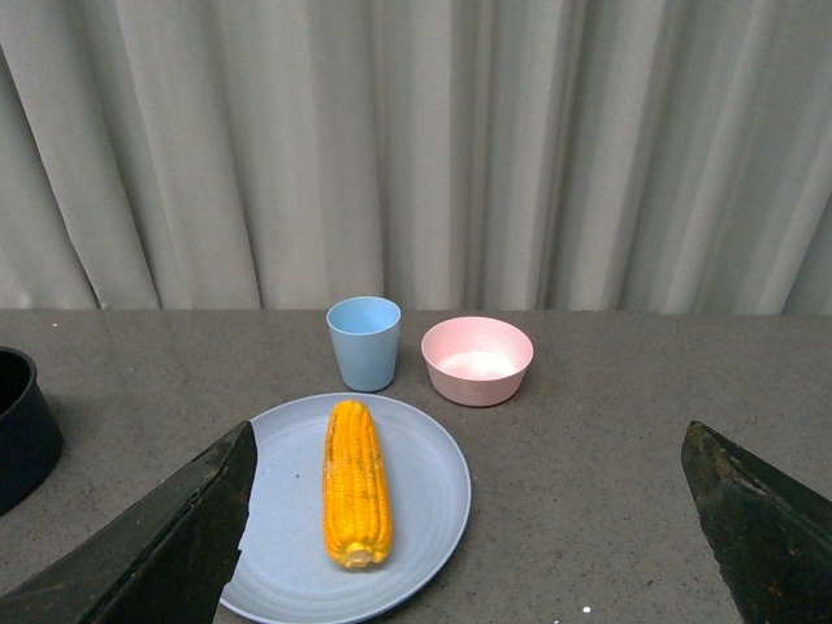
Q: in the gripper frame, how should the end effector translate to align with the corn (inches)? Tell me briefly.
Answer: About 2.1 inches to the left and 9.1 inches down.
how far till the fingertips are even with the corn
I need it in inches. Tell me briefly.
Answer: 7.8 inches more.
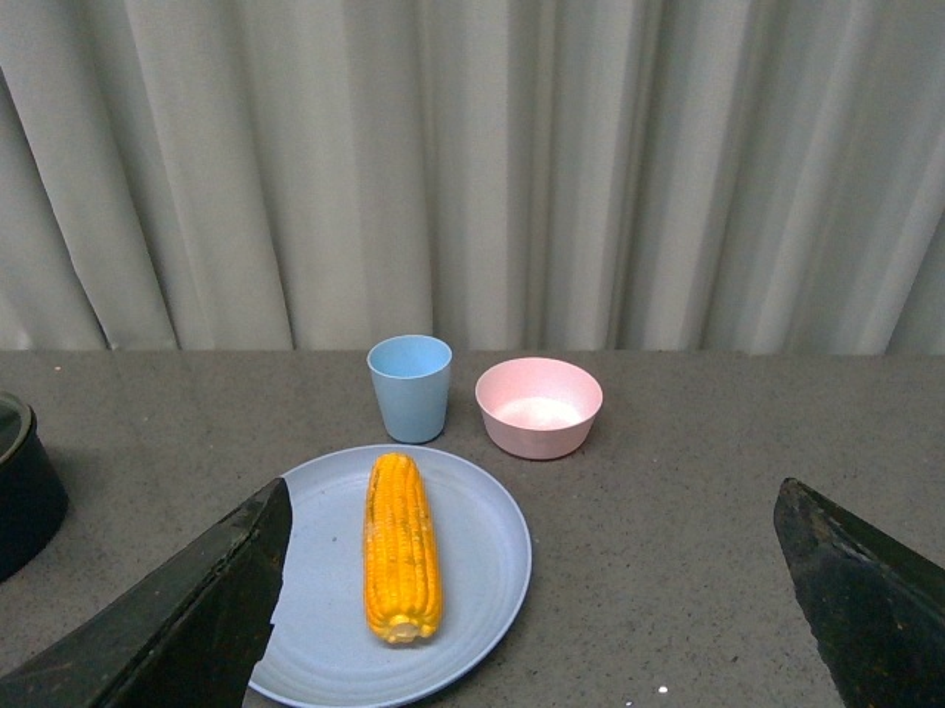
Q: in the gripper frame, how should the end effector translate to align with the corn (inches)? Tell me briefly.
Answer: About 2.2 inches to the left and 9.1 inches down.
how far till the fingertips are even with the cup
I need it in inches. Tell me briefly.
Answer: 14.2 inches more.
